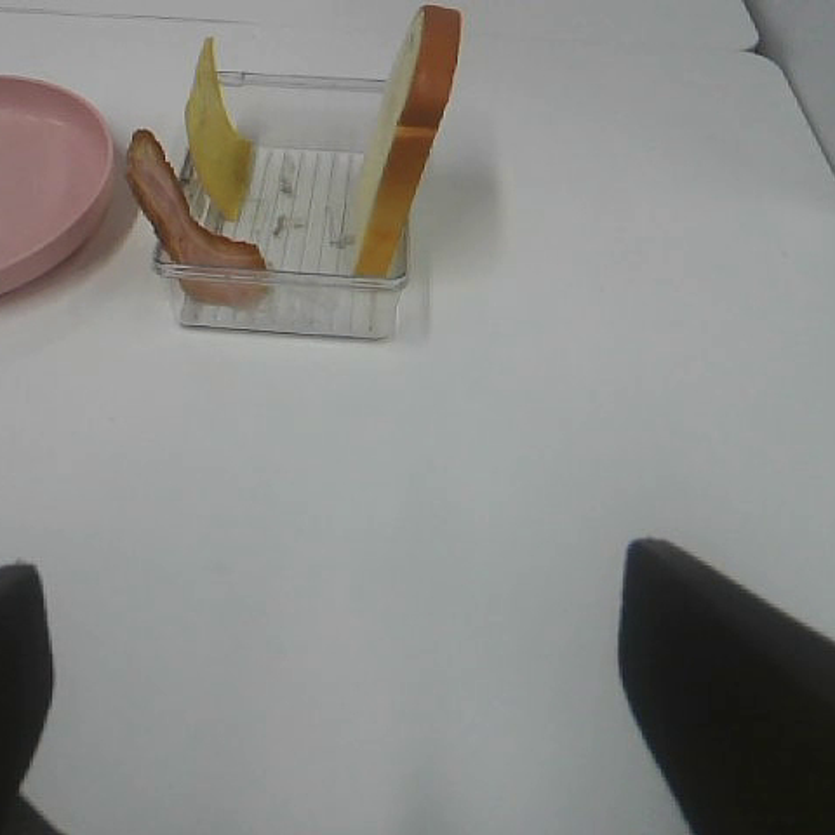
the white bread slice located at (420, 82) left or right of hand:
Right
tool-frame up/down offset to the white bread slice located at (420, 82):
5.9 cm up
